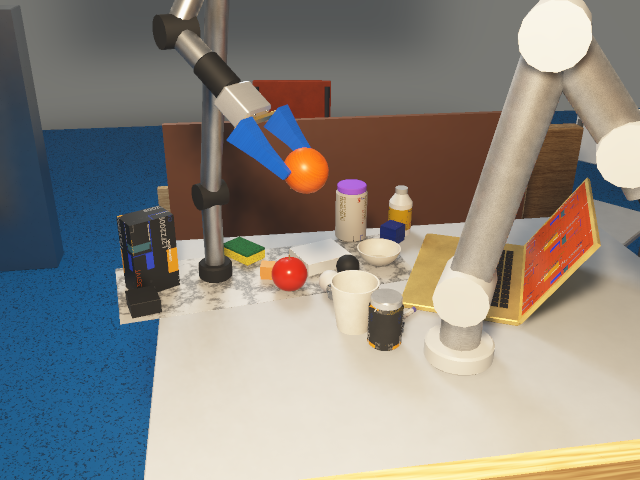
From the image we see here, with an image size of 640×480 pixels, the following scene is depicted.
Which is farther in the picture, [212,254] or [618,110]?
[212,254]

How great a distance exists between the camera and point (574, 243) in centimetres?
125.6

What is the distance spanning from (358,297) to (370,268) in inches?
11.60

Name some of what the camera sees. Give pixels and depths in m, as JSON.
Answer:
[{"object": "bowl", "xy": [378, 250], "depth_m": 1.533}, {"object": "bottle", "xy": [401, 207], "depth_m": 1.595}]

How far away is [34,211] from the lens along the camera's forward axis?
3263 mm

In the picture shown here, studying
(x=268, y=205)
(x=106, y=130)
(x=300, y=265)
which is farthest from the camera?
(x=106, y=130)

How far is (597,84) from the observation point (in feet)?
2.967

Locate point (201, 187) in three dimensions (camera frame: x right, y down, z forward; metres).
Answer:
(-0.237, -0.105, 1.326)

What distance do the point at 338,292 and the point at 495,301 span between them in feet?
1.131

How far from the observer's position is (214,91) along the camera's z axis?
1053mm

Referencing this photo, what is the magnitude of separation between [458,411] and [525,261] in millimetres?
532

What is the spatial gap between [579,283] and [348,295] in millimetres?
558

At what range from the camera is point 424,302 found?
1.323 meters

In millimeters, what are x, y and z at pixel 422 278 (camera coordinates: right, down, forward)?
(218, 82, 1412)

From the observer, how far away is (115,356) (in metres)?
2.723

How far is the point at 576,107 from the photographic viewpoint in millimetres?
941

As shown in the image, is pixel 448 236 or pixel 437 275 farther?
pixel 448 236

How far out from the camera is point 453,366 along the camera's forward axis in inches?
44.10
